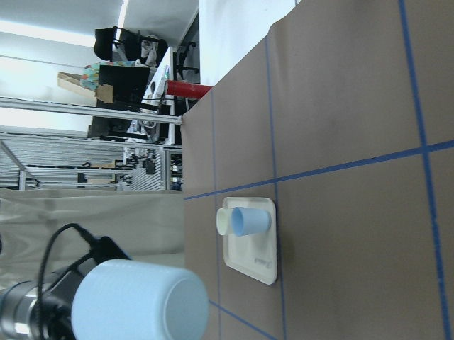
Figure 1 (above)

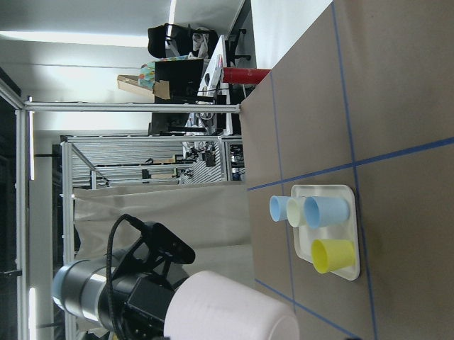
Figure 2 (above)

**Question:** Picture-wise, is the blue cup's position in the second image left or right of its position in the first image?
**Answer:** Right.

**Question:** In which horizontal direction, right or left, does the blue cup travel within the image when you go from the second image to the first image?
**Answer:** Left.

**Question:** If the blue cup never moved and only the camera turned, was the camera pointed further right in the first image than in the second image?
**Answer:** Yes.

